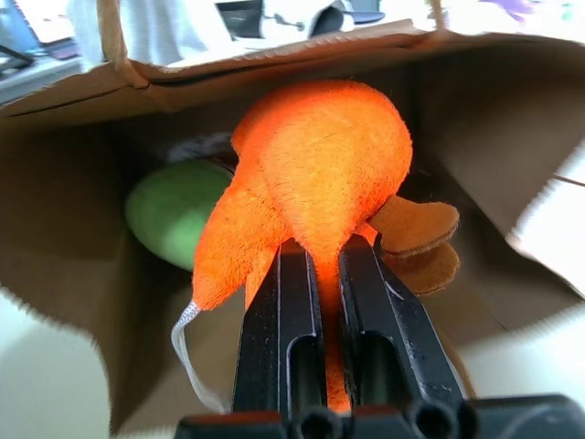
### Does the orange plush toy at (x=315, y=165) appear closer to the camera than the green plush toy at (x=173, y=210) in this picture? Answer in JSON.
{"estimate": true}

### Distance of the spot at (x=327, y=213) from the lens, in m? Answer in JSON.
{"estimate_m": 0.090}

### At what distance from the camera does the spot at (x=288, y=276) appear, in m? Answer in JSON.
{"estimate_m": 0.078}

### Which one is deeper in the image, the spot at (x=291, y=296) or the spot at (x=100, y=288)? Answer in JSON.
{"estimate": "spot at (x=100, y=288)"}

### Tell me how far into the scene the spot at (x=318, y=243) sits, measured from the camera. I need it in m. Answer in JSON.
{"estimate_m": 0.088}

### How far apart, point to point, are the green plush toy at (x=173, y=210) and the orange plush toy at (x=315, y=165), in m? Answer in JSON.
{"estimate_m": 0.118}

### The spot at (x=267, y=313) is it farther from camera than the spot at (x=313, y=127)? Answer in JSON.
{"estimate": false}

### How far is the spot at (x=267, y=313) located from the spot at (x=291, y=296), in m? Answer in JSON.
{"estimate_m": 0.006}

